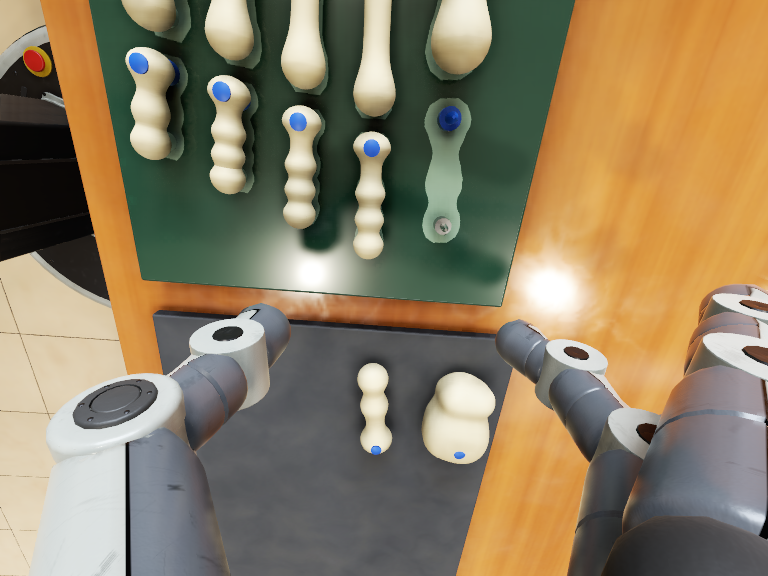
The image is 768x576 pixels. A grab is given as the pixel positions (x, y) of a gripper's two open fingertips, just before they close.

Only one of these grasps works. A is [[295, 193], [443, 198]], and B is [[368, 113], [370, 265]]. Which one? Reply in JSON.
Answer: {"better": "B", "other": "blocked"}

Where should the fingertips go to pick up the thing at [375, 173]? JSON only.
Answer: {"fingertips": [[336, 195], [402, 196]]}

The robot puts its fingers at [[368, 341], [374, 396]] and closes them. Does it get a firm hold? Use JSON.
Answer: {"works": false, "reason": "finger_hits_object"}

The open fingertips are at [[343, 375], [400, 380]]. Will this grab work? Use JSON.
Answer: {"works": true}

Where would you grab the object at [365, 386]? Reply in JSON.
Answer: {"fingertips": [[348, 402], [400, 400]]}

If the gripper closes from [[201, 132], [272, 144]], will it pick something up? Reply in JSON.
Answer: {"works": true}

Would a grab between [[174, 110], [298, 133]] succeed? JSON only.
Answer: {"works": false, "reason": "blocked"}

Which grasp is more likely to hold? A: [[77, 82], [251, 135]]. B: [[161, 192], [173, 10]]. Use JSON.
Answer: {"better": "B", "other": "blocked"}

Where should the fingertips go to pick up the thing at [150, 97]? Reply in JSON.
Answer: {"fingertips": [[127, 98], [200, 118]]}

